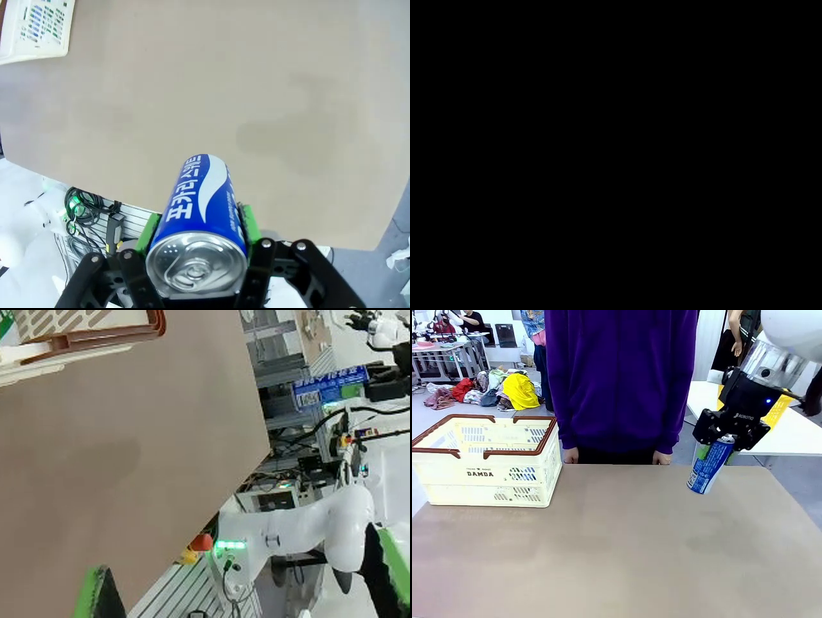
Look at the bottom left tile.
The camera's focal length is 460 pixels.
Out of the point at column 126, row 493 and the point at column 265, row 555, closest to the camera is the point at column 126, row 493.
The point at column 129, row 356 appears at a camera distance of 68.9 centimeters.
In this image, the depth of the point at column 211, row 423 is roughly 92.2 centimeters.
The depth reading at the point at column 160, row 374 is 76.8 centimeters.
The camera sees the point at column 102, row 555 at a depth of 58.3 centimeters.
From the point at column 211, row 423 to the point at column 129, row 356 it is 28.0 centimeters.
